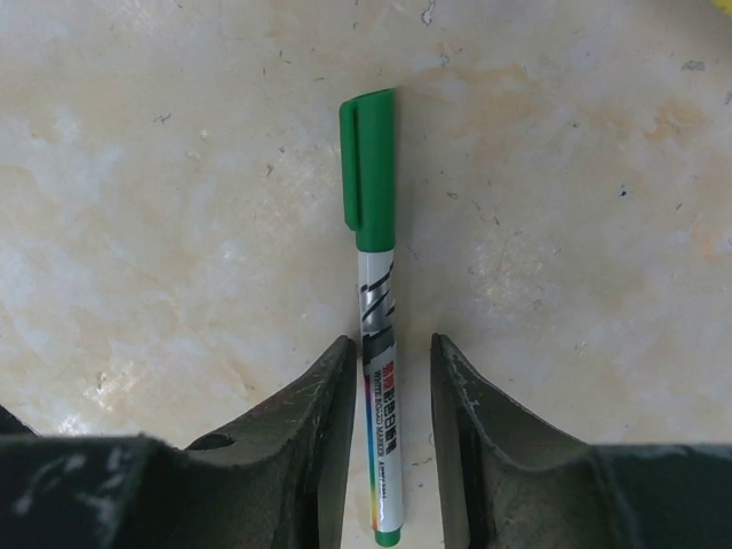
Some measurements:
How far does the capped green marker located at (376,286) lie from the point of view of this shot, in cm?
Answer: 13.9 centimetres
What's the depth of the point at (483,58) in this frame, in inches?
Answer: 5.0 inches
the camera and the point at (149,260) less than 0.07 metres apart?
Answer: no
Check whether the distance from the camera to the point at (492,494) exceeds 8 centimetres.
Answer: no
